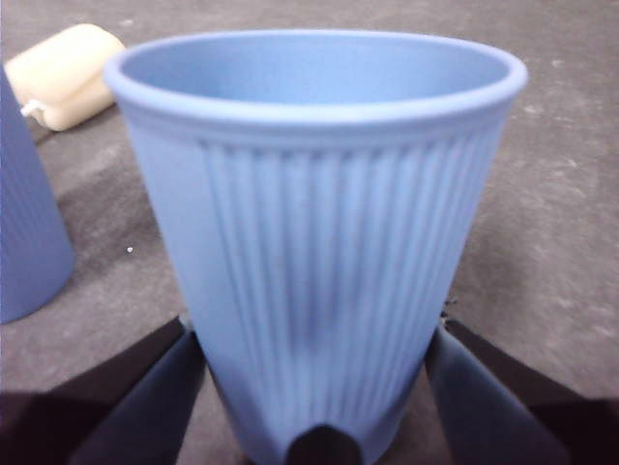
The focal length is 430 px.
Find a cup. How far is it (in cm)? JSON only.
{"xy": [319, 223], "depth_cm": 6.5}
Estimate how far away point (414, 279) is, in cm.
7.8
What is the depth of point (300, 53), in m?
0.111
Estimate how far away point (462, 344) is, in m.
0.104
